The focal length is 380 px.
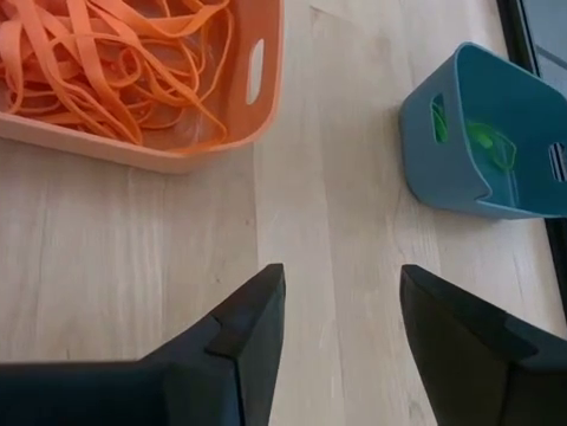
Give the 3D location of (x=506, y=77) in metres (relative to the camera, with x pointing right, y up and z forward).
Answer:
(0.163, 0.099, 0.271)

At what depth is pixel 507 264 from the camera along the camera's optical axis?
303 mm

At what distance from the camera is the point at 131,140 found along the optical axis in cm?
16.3

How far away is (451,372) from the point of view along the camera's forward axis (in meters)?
0.074

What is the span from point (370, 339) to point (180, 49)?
0.182 m

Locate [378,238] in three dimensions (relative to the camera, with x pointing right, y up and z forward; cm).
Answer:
(6.1, -1.6, 24.3)

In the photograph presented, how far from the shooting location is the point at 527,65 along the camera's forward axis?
0.372m

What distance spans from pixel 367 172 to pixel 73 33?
17.5 centimetres

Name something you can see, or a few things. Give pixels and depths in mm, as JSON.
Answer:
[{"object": "orange basket", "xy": [245, 82], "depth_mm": 178}]

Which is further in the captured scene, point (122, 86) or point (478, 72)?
point (478, 72)

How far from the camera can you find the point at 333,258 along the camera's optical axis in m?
0.223

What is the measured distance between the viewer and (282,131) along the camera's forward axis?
227 mm

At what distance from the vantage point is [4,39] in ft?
0.456

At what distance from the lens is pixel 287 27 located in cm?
24.8

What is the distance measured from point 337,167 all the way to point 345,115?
40mm

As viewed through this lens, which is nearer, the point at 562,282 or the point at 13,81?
the point at 13,81

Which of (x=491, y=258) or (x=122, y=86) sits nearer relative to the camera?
(x=122, y=86)

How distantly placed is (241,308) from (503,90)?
0.297 meters
